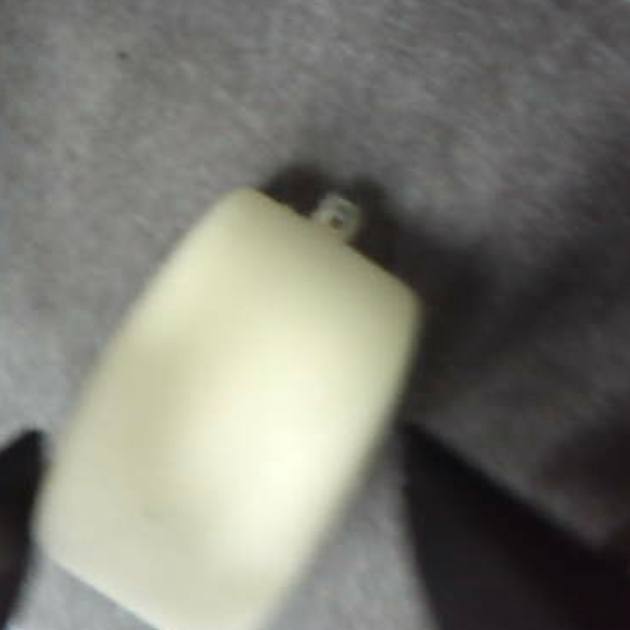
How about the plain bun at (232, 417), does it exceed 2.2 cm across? Yes
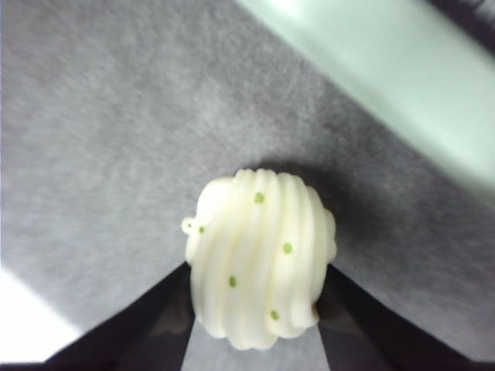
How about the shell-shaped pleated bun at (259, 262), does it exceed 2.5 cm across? Yes
